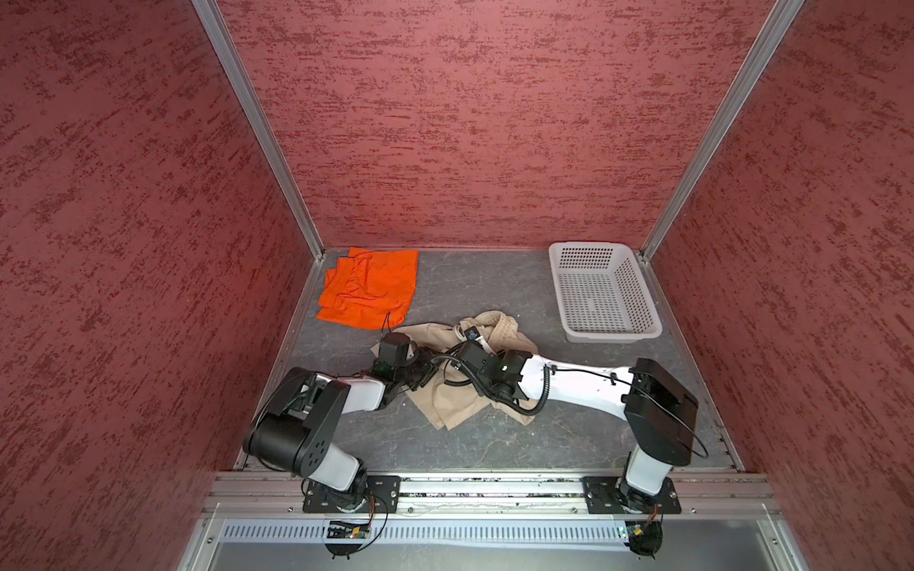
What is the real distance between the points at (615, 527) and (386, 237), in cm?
103.9
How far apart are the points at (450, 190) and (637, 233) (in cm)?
67.9
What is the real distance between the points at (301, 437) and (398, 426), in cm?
43.3
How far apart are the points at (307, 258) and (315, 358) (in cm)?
42.0
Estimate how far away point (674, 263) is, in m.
1.13
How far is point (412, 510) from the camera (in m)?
0.74
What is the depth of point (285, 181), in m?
1.03
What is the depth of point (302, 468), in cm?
44.0
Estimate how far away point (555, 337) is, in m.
1.02
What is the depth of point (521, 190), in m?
1.07
